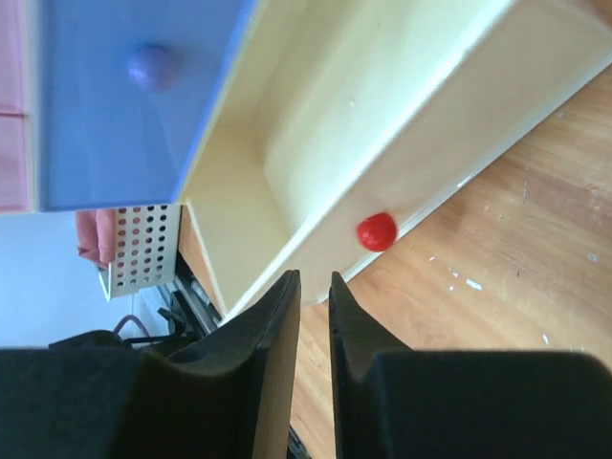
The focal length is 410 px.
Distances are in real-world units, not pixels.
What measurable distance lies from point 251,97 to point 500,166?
20.6 centimetres

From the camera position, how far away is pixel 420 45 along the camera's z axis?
20.0 cm

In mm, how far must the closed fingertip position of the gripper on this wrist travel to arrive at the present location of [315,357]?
178

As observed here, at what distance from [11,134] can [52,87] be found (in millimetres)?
34

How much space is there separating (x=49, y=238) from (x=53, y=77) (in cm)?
55.8

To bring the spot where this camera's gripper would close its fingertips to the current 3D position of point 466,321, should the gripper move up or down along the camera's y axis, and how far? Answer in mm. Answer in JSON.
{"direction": "down", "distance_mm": 27}

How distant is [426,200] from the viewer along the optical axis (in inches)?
7.59

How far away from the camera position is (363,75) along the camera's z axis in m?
0.233

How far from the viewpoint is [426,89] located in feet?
0.371

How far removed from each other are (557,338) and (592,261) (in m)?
0.036

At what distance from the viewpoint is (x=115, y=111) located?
0.199m

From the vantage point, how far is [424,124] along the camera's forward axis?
4.99 inches

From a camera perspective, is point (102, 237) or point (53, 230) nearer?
point (102, 237)

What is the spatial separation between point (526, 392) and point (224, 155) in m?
0.305

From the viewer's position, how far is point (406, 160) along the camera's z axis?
0.145 m

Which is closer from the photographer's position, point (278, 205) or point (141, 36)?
point (141, 36)

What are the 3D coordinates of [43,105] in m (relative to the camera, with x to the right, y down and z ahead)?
(-0.113, -0.054, 0.182)

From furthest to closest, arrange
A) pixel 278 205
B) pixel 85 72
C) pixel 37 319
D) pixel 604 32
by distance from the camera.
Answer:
pixel 37 319
pixel 278 205
pixel 85 72
pixel 604 32

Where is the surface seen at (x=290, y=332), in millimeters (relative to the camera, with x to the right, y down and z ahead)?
(-4, 28, 114)

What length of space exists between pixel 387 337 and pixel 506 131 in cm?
11.1

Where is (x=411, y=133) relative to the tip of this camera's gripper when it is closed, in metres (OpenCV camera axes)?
(0.031, -0.049, -0.020)

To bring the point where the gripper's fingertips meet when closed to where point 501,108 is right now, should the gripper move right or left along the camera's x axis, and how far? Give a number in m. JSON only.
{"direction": "right", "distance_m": 0.065}

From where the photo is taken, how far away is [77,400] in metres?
0.032

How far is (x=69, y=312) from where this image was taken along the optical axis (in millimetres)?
723

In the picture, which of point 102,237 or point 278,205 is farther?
point 102,237

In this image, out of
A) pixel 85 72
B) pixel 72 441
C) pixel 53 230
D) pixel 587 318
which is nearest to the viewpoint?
pixel 72 441

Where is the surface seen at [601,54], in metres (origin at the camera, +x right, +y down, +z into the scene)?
(0.100, -0.059, 0.131)
